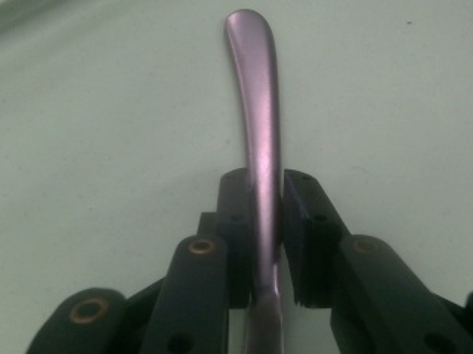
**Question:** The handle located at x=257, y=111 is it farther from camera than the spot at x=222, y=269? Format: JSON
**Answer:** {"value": true}

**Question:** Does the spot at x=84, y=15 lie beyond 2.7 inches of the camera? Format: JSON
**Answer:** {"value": true}

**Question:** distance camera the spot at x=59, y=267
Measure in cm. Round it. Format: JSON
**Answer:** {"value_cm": 10}

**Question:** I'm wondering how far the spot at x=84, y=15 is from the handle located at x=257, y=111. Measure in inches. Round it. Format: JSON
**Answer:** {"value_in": 3}

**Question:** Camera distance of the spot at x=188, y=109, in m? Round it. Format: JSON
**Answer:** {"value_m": 0.12}

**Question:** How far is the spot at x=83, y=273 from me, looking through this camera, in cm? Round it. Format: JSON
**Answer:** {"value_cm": 10}

